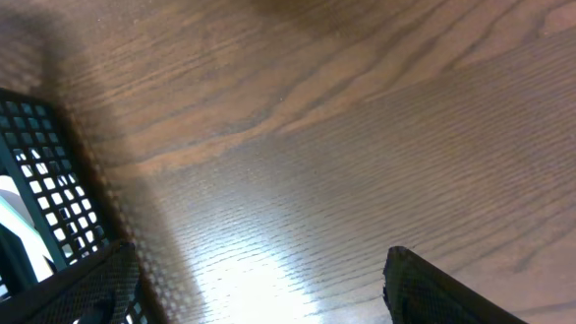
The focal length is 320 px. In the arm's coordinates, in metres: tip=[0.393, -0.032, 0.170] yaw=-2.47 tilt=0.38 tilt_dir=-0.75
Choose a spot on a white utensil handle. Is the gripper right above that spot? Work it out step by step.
White utensil handle: pixel (7, 221)
Going straight down, the gripper lands at: (271, 181)
Error right in the picture ≈ -0.228 m
Error up in the picture ≈ -0.036 m
Picture right, in the arm's axes = (cos(yaw), sin(yaw)) = (cos(-2.47), sin(-2.47)) = (-0.783, -0.622)
Picture up, in the arm's axes = (-sin(yaw), cos(yaw)) = (0.622, -0.783)
Move = error right × picture right + error up × picture up = -0.228 × (-0.783, -0.622) + (-0.036) × (0.622, -0.783) = (0.156, 0.170) m
Goal = tip + move = (0.393, -0.032) + (0.156, 0.170) = (0.549, 0.138) m
Length of the move = √(0.156² + 0.170²) = 0.231 m
Lined up (within 0.02 m)? 0.231 ≥ 0.02, so no
